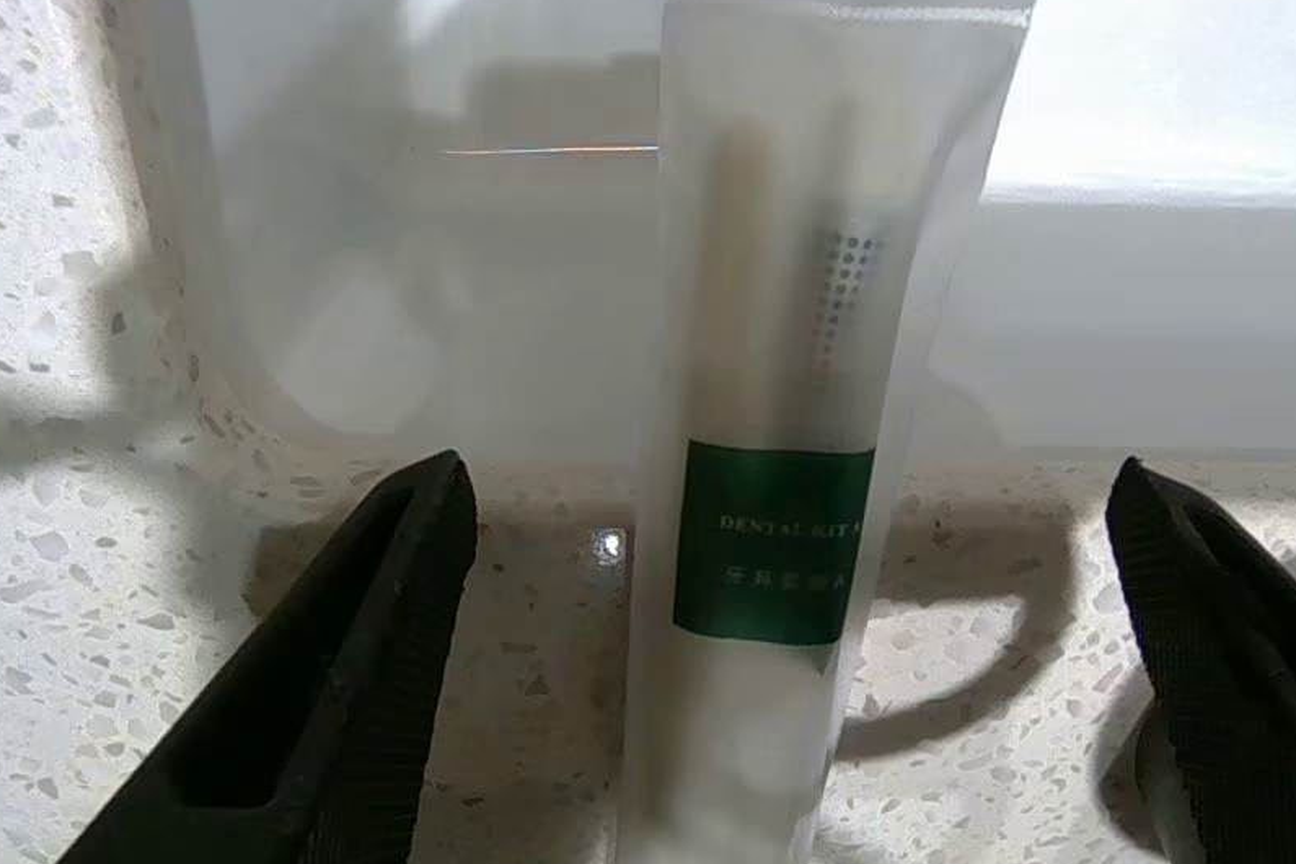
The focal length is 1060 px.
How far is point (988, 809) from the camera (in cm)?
19.1
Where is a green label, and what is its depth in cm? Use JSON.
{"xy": [776, 502], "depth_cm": 13.2}
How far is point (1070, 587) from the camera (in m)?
0.163
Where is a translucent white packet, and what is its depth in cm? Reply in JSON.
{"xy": [841, 51], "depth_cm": 11.0}
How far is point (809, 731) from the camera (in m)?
0.161
